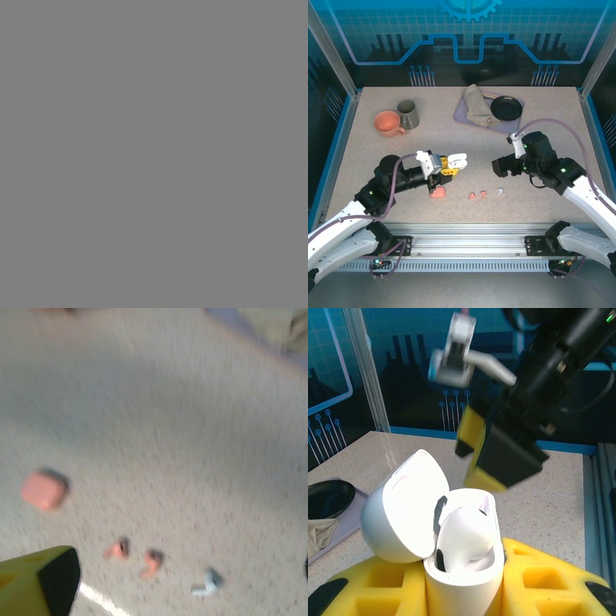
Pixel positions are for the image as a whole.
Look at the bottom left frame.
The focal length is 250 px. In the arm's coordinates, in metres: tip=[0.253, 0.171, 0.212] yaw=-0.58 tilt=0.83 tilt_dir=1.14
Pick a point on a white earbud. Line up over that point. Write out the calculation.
White earbud: at (207, 582)
Where the gripper would land: (222, 558)
Offset right in the image ~ -0.018 m
Offset up in the image ~ -0.024 m
Image right, in the arm's axes = (cos(yaw), sin(yaw)) = (cos(-0.58), sin(-0.58)) = (0.836, -0.548)
Image up, in the arm's axes = (-sin(yaw), cos(yaw)) = (0.548, 0.836)
Move = offset right * image right + offset up * image up = -0.018 * (0.836, -0.548) + (-0.024) * (0.548, 0.836) = (-0.028, -0.010) m
Goal = tip + move = (0.253, 0.171) + (-0.028, -0.010) = (0.225, 0.161) m
Distance to move = sqrt((-0.028)**2 + (-0.010)**2) = 0.030 m
Lined up before moving (within 0.02 m)? 0.030 >= 0.02, so no
